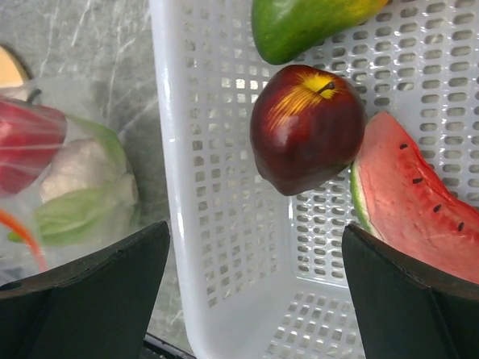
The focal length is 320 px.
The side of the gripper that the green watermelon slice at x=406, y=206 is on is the right.
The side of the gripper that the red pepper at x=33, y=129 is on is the left.
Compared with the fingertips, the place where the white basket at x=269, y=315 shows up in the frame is lower.
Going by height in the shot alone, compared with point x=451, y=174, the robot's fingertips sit lower.
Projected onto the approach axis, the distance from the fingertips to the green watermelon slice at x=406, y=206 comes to 2 inches.
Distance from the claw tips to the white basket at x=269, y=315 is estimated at 5 inches.
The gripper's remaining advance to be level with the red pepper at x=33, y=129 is 5 inches.
